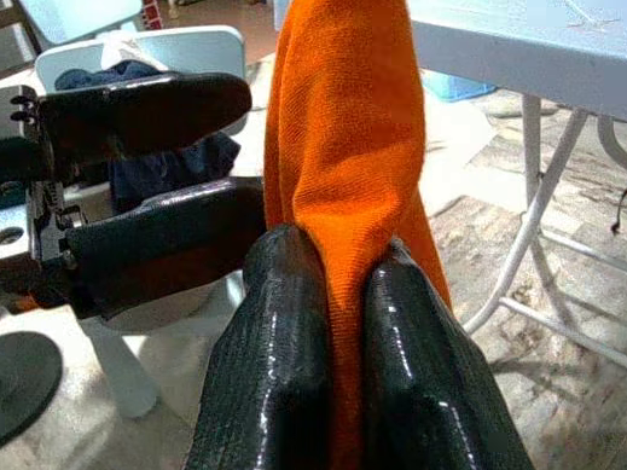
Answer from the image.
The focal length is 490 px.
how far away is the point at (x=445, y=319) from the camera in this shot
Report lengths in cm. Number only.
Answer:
6.7
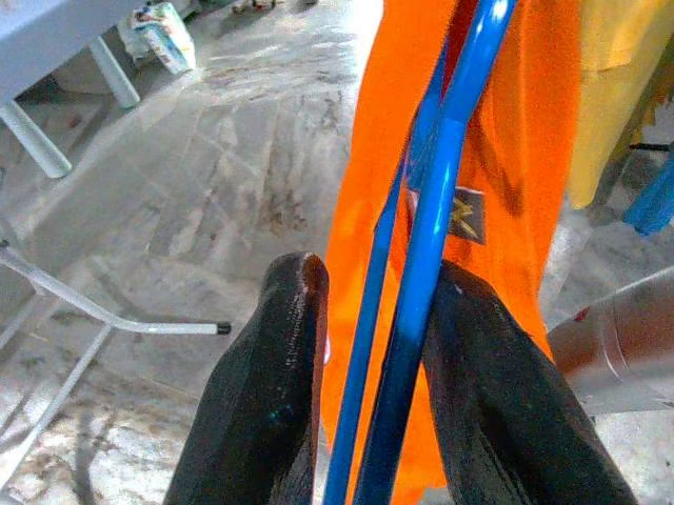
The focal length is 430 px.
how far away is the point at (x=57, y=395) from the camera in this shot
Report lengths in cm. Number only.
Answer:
83.9
